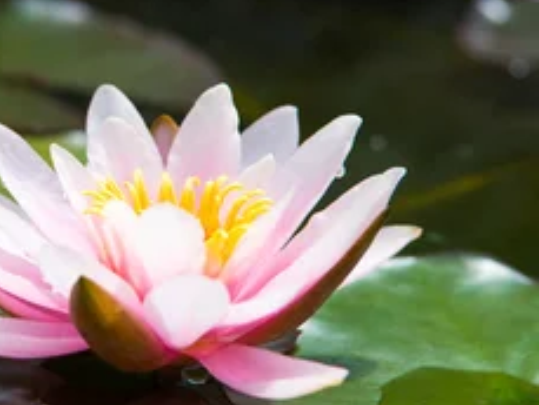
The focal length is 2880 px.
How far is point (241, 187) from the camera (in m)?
0.673
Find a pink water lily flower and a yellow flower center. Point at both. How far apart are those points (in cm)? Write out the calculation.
Pink water lily flower: pixel (161, 246), depth: about 63.3 cm
Yellow flower center: pixel (196, 201), depth: about 67.0 cm
Offset in the image plane: about 1.3 cm
Depth offset = 67.0 - 63.3 = 3.7 cm
Distance = sqrt(offset in the image plane^2 + depth offset^2) = sqrt(1.3^2 + 3.7^2) = 3.9 cm
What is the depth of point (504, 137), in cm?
88.5
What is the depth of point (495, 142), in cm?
87.9
